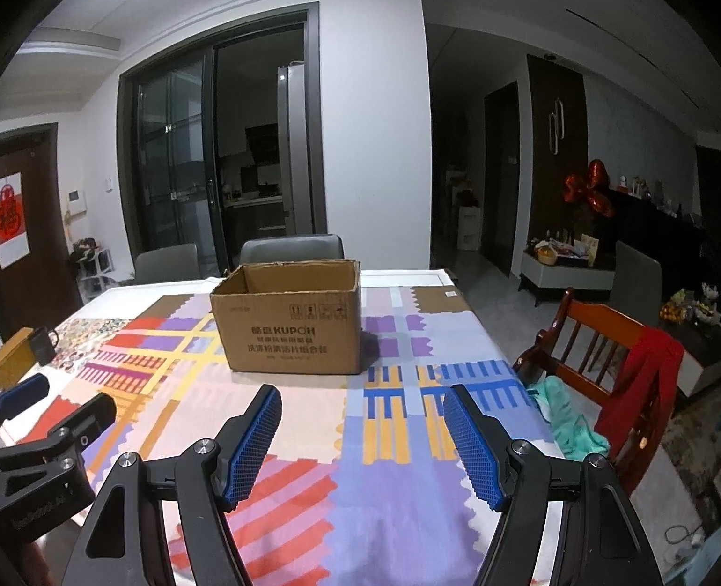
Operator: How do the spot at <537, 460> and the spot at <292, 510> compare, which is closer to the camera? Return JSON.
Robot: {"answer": "spot at <537, 460>"}
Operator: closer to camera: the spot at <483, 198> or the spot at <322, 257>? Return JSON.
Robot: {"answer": "spot at <322, 257>"}
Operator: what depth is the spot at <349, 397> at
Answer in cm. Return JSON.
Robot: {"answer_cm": 41.1}
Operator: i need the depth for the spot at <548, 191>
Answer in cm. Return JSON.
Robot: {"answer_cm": 207.6}
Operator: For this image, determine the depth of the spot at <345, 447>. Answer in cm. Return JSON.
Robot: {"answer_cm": 32.6}
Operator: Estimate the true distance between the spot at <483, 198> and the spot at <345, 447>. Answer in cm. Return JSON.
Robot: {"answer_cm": 364.4}
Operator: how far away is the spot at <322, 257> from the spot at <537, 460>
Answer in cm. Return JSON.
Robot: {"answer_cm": 91.1}
